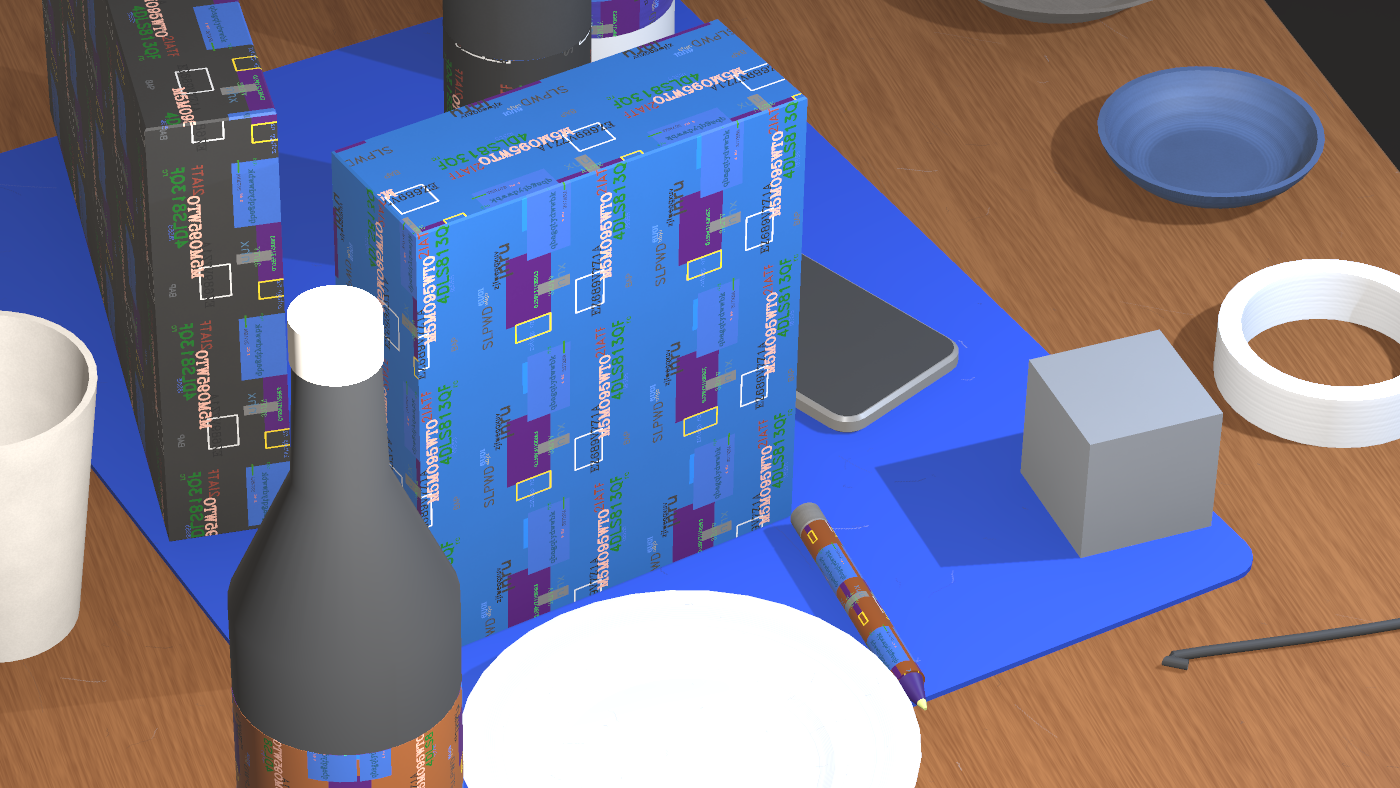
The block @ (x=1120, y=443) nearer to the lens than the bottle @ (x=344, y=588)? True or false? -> False.
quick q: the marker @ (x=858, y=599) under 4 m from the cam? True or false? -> True.
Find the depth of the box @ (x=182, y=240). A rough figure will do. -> Roughly 1.9 m.
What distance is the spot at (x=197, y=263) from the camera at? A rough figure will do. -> Roughly 1.9 m.
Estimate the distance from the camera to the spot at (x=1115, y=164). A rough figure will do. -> Roughly 2.1 m.
